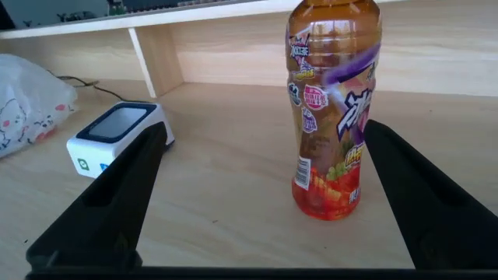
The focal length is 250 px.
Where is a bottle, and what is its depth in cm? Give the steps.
Pixel: (334, 117)
Endpoints: (292, 110), (369, 110)
Apparent size = 369 - 292 = 77 px
Real size: about 5.7 cm
Distance from the camera = focal length * real size / apparent size = 250 * 5.7 / 77 = 18.5 cm
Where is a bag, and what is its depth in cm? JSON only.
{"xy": [32, 101], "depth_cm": 47.0}
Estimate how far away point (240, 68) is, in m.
0.576
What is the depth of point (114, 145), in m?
0.308
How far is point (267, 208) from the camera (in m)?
0.288
